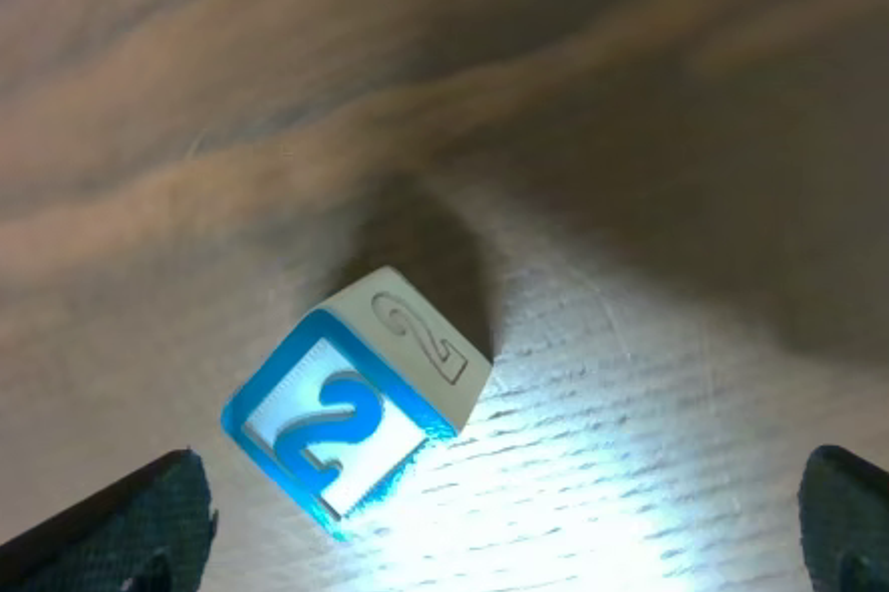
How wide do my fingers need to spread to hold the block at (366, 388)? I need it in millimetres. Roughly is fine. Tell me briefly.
Probably around 26 mm.

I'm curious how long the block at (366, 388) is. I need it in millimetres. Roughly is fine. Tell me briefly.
It's about 38 mm long.

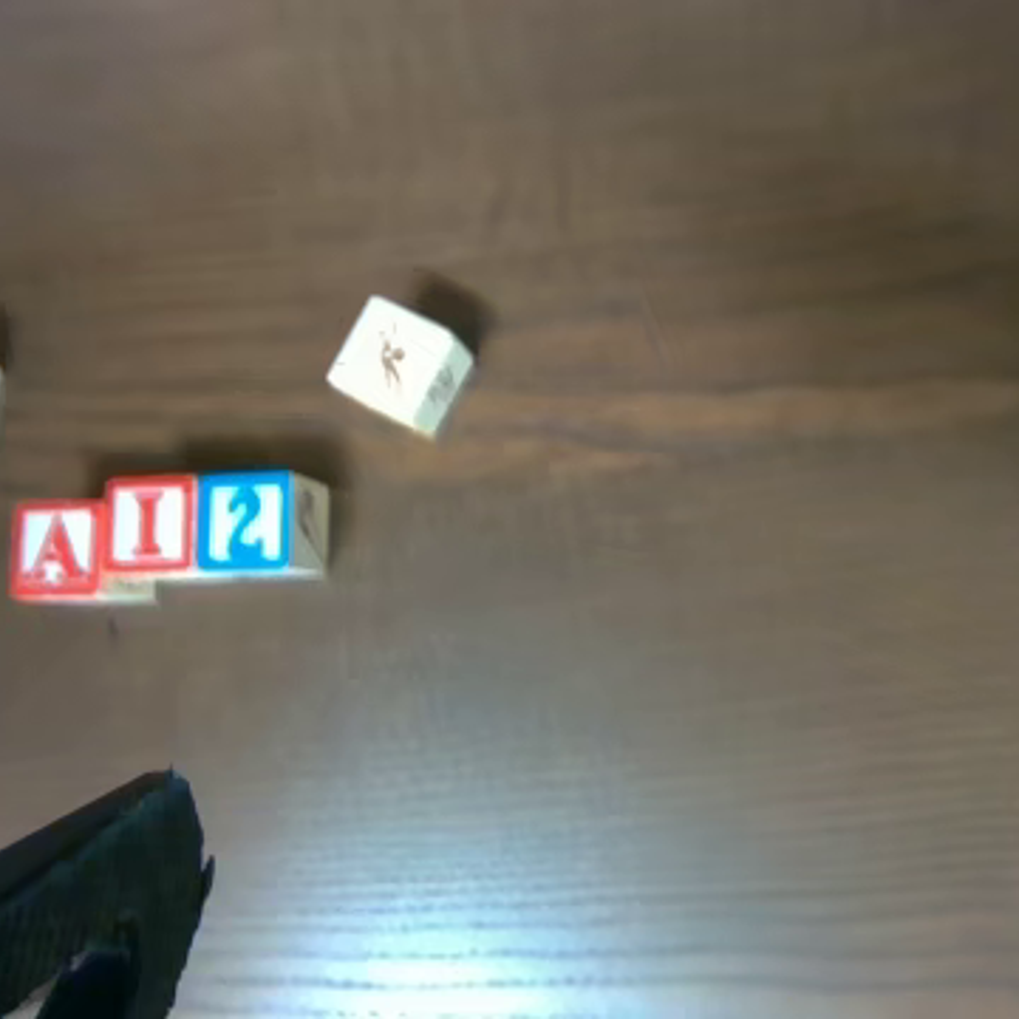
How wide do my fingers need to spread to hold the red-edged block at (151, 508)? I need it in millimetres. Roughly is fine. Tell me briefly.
Probably around 28 mm.

